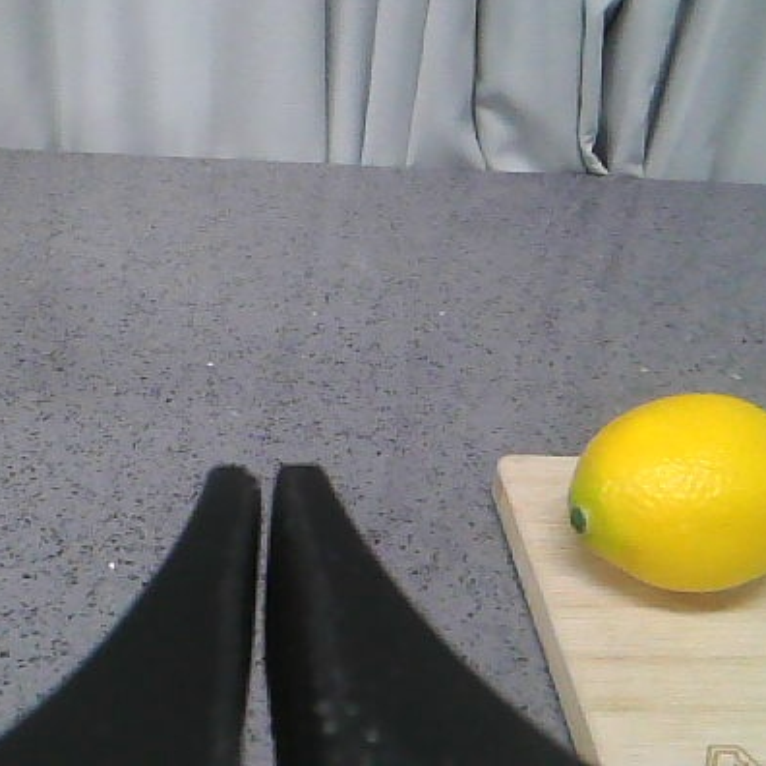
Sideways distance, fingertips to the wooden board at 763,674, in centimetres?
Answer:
right by 16
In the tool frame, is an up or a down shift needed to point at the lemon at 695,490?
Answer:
down
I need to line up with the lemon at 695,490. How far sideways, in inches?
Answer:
right by 6
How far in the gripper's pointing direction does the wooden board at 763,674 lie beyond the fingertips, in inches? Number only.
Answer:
6
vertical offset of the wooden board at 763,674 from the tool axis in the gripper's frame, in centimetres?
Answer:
down by 17
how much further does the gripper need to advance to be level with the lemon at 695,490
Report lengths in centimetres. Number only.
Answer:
17
